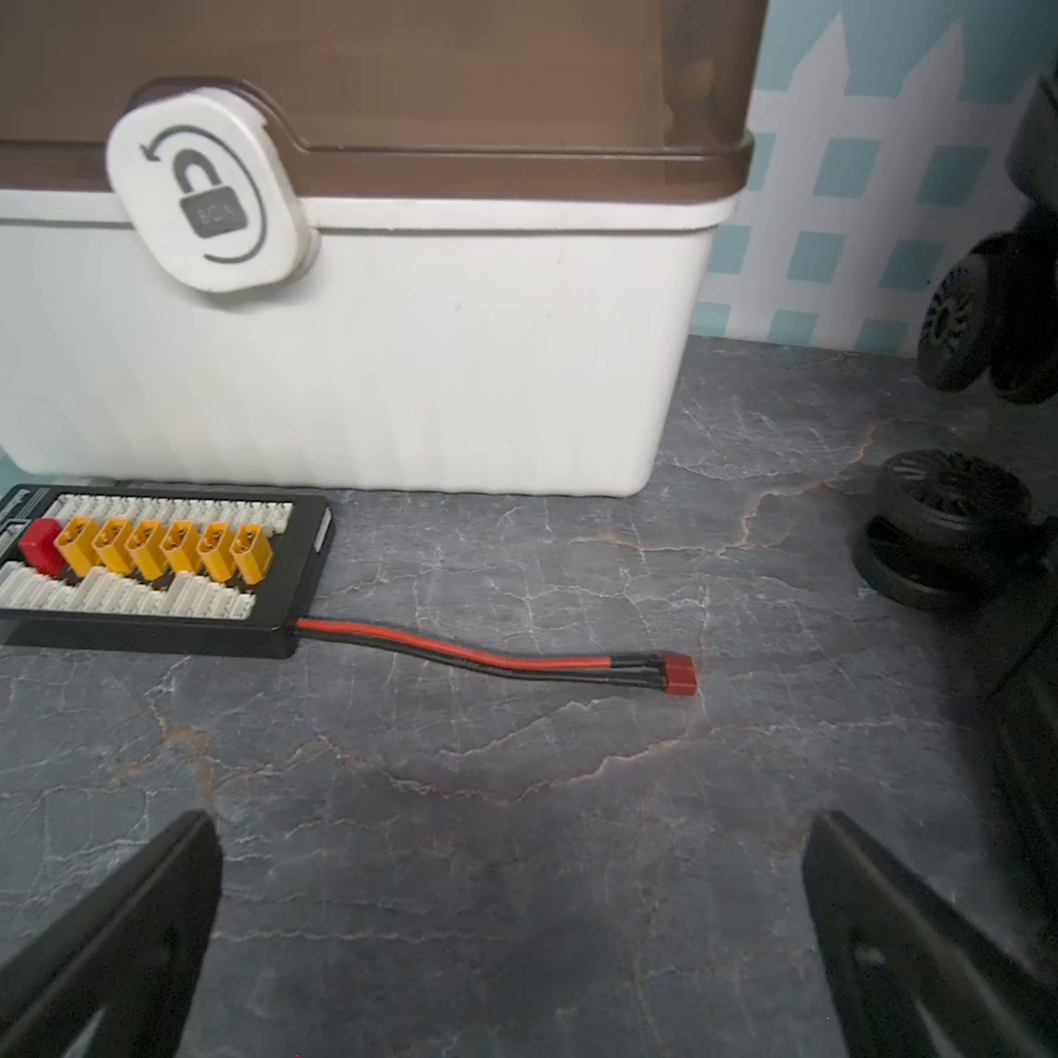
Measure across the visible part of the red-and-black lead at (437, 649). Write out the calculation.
Physical size ≈ 14.9 cm
Opposite edges: (294, 634), (696, 676)
Size in the image = √((696 − 294)² + (676 − 634)²) = 404 px
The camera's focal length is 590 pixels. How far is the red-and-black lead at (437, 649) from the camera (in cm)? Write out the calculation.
Distance = focal length × physical size ÷ size in the image = 590 × 14.9 ÷ 404 = 21.8 cm
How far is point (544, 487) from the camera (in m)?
0.271
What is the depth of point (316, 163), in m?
0.178
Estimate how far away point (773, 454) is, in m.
0.309
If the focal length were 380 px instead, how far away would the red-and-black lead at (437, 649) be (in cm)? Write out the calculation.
Distance = focal length × physical size ÷ size in the image = 380 × 14.9 ÷ 404 = 14.0 cm
